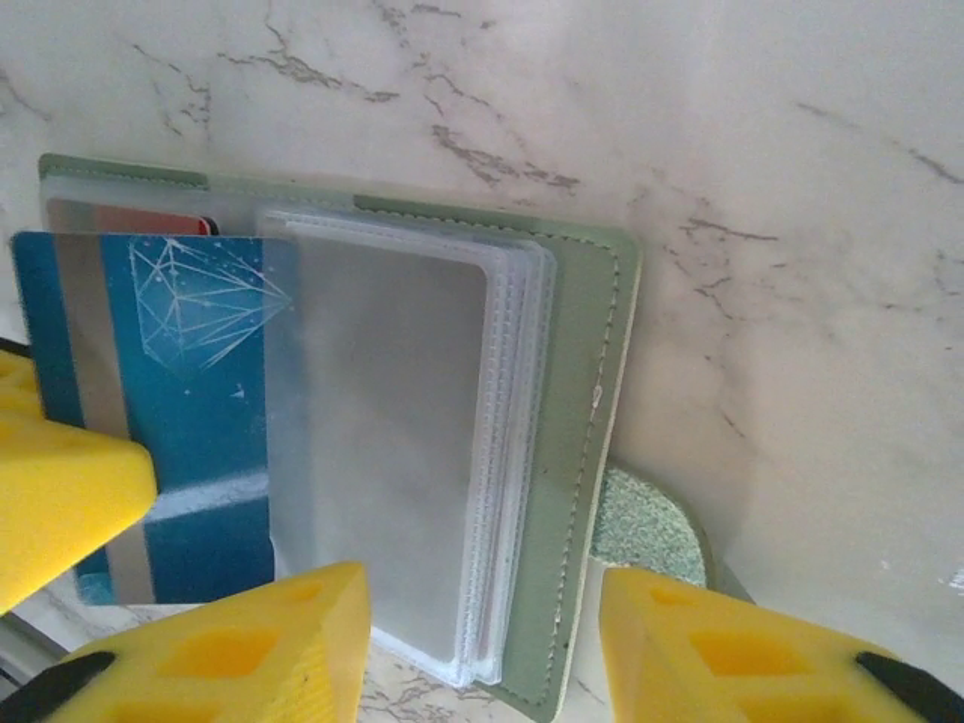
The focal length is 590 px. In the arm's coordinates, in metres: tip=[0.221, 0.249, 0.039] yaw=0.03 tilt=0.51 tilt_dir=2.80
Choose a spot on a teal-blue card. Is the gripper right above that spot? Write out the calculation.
Teal-blue card: pixel (166, 392)
Where the gripper would land: (553, 514)
Error right in the image ≈ -0.076 m
Error up in the image ≈ 0.022 m
Image right, in the arm's axes = (cos(yaw), sin(yaw)) = (cos(0.03), sin(0.03)) = (1.000, 0.030)
Image up, in the arm's axes = (-sin(yaw), cos(yaw)) = (-0.030, 1.000)
Move = error right * image right + error up * image up = -0.076 * (1.000, 0.030) + 0.022 * (-0.030, 1.000) = (-0.077, 0.020) m
Target = tip + move = (0.221, 0.249) + (-0.077, 0.020) = (0.144, 0.269) m
Length of the move = sqrt((-0.077)^2 + 0.020^2) = 0.080 m
Lined up (within 0.02 m)? 0.080 >= 0.02, so no
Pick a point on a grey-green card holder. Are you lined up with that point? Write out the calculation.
Grey-green card holder: pixel (591, 452)
Where the gripper would land: (553, 514)
Error right in the image ≈ 0.007 m
Error up in the image ≈ 0.015 m
Image right, in the arm's axes = (cos(yaw), sin(yaw)) = (cos(0.03), sin(0.03)) = (1.000, 0.030)
Image up, in the arm's axes = (-sin(yaw), cos(yaw)) = (-0.030, 1.000)
Move = error right * image right + error up * image up = 0.007 * (1.000, 0.030) + 0.015 * (-0.030, 1.000) = (0.007, 0.015) m
Target = tip + move = (0.221, 0.249) + (0.007, 0.015) = (0.228, 0.264) m
Length of the move = sqrt(0.007^2 + 0.015^2) = 0.017 m
Lined up (within 0.02 m)? 0.017 < 0.02, so yes
